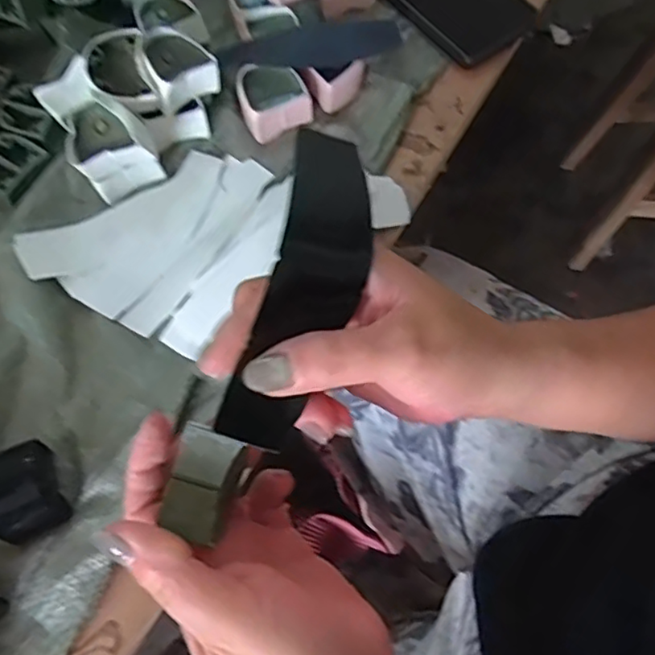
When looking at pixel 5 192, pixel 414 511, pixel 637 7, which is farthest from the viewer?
pixel 637 7

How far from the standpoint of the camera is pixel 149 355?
1.254 feet

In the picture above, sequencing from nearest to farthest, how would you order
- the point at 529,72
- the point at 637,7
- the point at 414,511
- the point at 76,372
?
the point at 76,372 → the point at 414,511 → the point at 529,72 → the point at 637,7

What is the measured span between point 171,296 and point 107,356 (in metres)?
0.054

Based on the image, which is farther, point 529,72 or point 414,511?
point 529,72

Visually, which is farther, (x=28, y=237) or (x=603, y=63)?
(x=603, y=63)

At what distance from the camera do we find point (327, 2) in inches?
18.98

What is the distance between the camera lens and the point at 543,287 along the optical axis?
1.128 m

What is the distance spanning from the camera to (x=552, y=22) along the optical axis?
1381 millimetres

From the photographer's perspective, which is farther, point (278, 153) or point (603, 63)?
point (603, 63)

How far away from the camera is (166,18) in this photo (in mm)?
470

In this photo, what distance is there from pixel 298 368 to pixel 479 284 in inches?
14.59

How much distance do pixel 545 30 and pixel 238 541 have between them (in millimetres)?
1432

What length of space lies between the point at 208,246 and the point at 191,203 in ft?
0.155

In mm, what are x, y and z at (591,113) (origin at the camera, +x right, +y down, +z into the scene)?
(538, -435, 1255)

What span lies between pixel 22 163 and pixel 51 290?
0.105 metres

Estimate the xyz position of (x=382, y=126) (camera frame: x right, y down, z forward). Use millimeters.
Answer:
(39, -141, 434)

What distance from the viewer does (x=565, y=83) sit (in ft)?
4.095

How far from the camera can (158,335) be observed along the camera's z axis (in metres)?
0.384

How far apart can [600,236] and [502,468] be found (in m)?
0.762

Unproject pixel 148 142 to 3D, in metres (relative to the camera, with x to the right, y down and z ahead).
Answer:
(-0.117, -0.121, 0.402)

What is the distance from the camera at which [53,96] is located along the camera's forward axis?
1.381ft

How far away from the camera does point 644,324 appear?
0.328 metres
